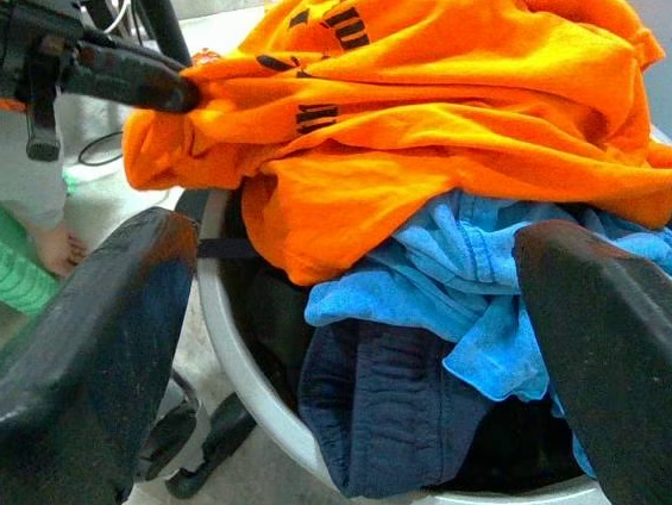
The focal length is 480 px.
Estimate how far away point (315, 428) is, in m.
0.248
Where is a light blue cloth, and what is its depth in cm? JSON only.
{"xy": [441, 278], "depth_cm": 22.2}
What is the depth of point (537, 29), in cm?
22.8
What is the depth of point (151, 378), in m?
0.077
